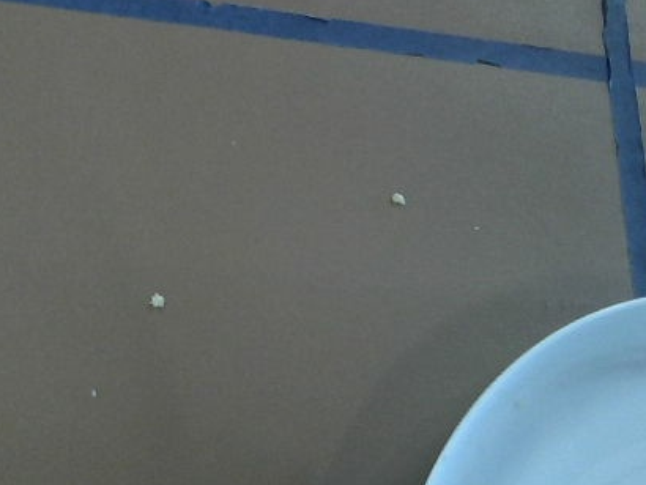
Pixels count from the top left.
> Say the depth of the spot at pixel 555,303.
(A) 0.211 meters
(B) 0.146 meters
A
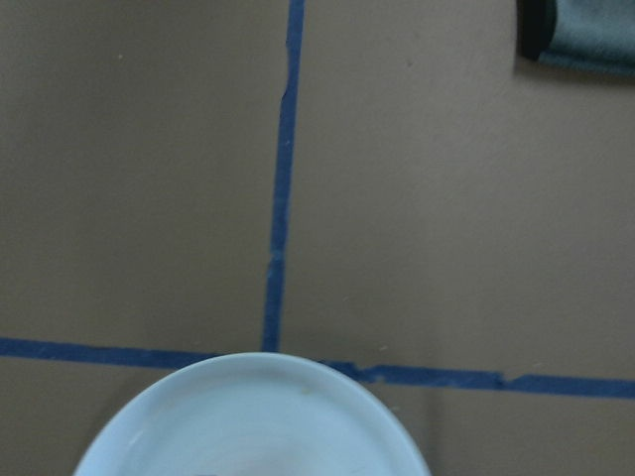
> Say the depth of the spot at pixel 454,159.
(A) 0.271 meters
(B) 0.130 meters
A
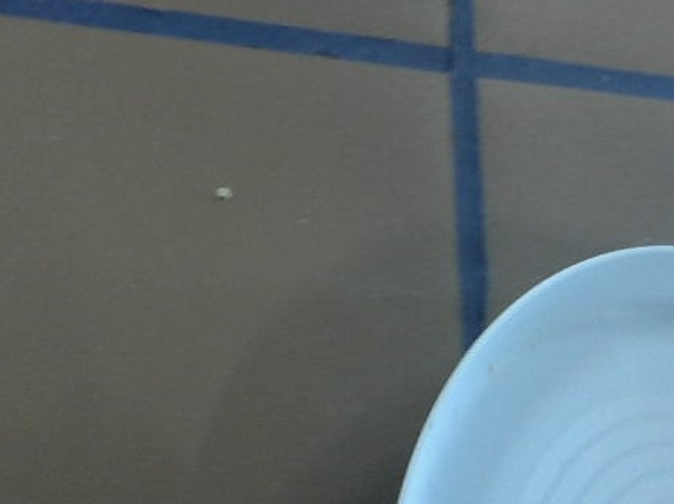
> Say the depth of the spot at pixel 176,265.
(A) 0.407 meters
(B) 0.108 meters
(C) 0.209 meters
C
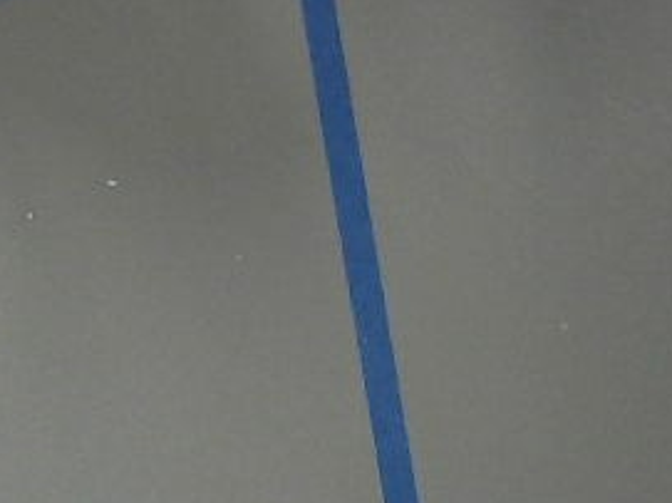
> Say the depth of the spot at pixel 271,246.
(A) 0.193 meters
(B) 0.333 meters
B
